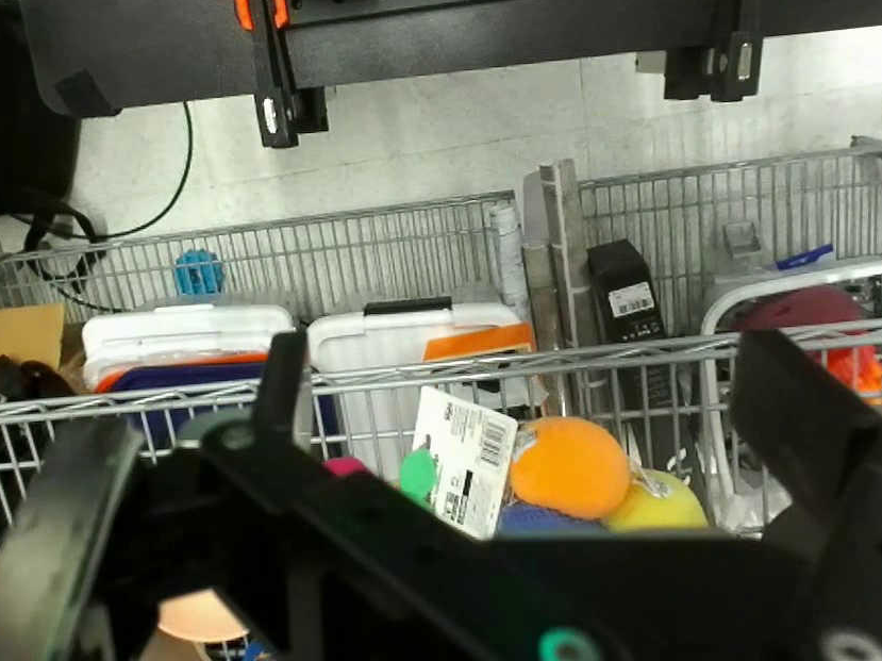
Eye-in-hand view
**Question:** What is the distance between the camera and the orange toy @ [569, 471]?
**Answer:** about 52.9 centimeters

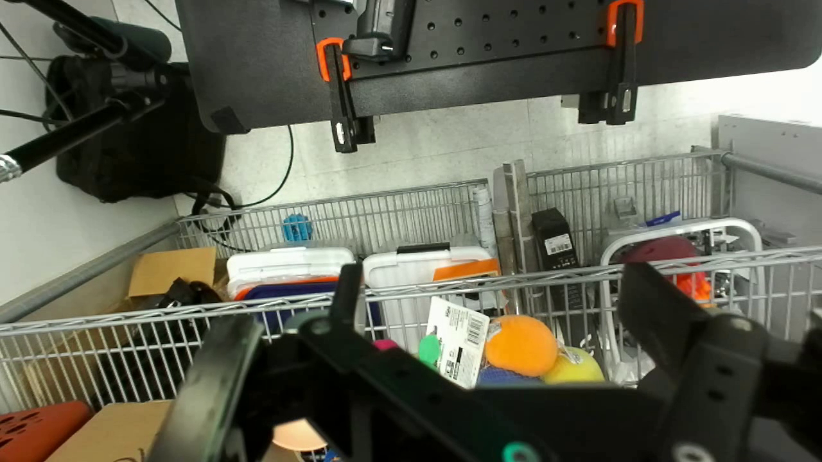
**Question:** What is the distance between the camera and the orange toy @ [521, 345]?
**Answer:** about 52.9 centimeters

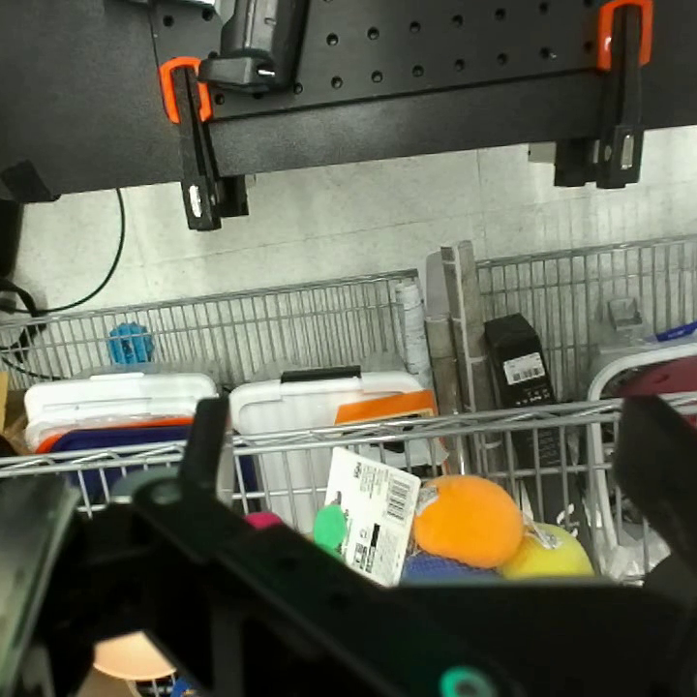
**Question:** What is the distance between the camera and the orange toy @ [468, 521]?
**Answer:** about 52.9 centimeters

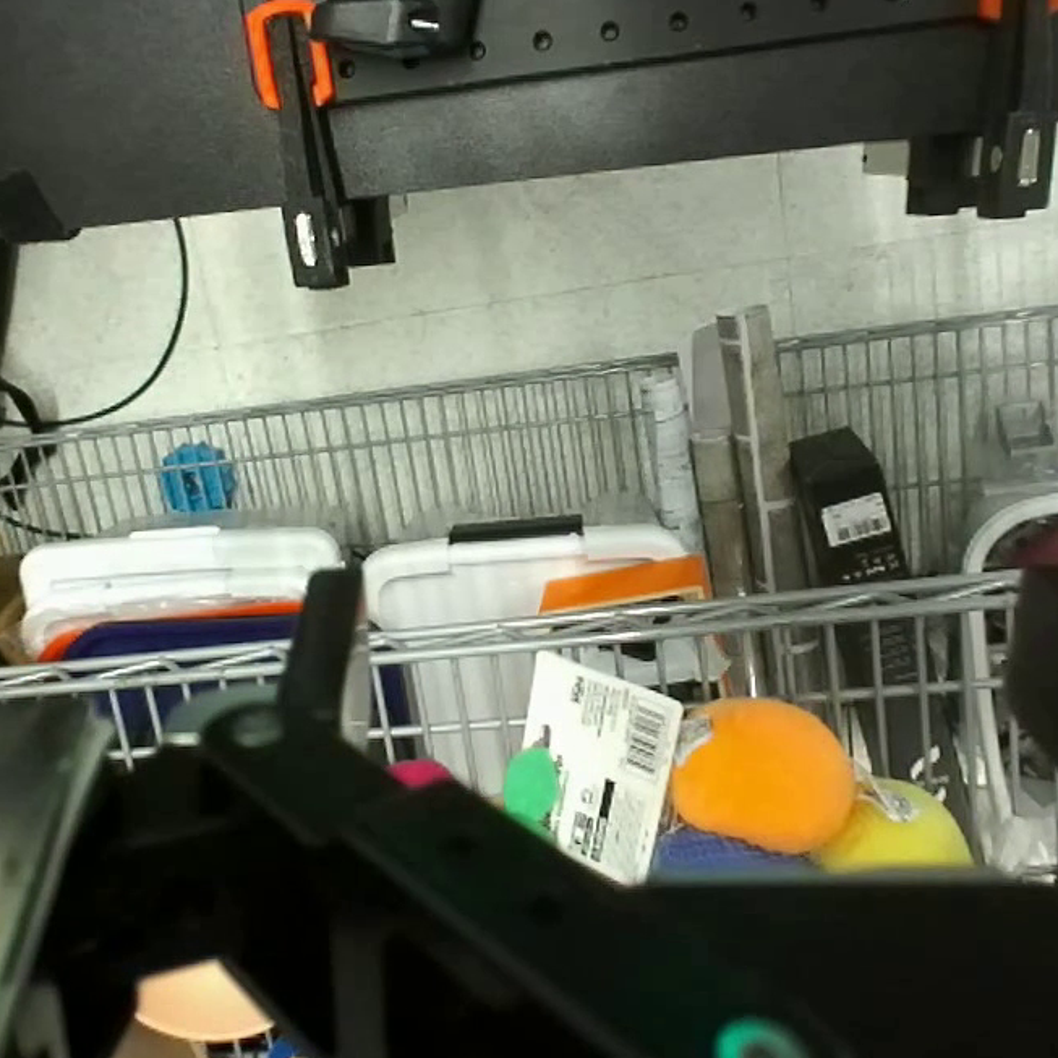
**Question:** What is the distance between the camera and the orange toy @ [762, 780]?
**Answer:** about 52.9 centimeters

